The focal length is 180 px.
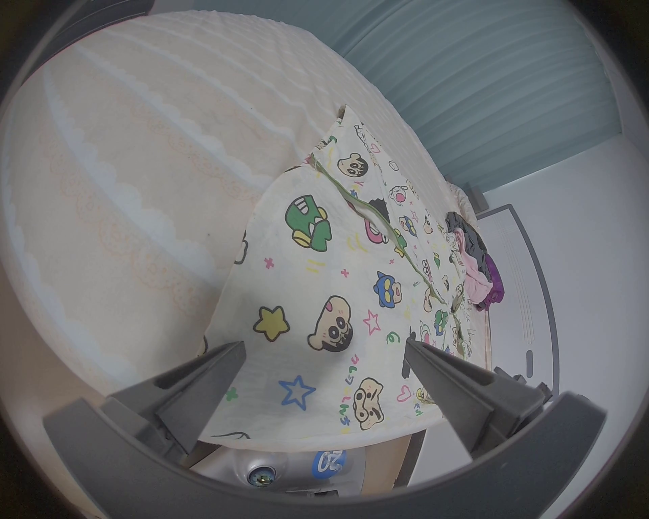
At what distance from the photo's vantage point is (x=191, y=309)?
0.078m

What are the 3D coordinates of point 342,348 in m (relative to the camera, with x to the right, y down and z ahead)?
(0.014, 0.070, 0.127)

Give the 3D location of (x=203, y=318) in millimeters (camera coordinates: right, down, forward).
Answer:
(-65, 32, 80)

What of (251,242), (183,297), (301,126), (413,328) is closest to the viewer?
(183,297)

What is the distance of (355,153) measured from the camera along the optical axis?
0.705 ft

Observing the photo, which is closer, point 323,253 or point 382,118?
point 323,253

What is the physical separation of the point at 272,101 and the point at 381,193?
0.598 ft

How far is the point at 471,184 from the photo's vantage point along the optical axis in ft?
4.451

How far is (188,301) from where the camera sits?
7.7cm

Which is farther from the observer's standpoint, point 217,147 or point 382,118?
point 382,118

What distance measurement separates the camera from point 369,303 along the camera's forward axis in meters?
0.165

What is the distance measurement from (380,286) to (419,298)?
0.100 meters

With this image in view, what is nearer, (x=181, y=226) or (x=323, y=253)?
(x=181, y=226)

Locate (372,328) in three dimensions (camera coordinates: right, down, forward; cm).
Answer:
(4.6, 6.7, 15.7)

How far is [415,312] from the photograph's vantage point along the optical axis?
0.223 metres

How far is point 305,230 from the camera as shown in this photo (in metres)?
0.136

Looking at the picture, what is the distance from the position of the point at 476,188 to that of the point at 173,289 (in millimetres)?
2142

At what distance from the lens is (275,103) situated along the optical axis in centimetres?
16.8

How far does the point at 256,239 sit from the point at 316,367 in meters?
0.096

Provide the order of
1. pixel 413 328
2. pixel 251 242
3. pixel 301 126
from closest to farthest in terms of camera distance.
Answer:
1. pixel 251 242
2. pixel 301 126
3. pixel 413 328

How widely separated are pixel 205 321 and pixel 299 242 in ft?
0.271

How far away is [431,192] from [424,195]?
14.6cm

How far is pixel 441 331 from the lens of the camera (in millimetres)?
271
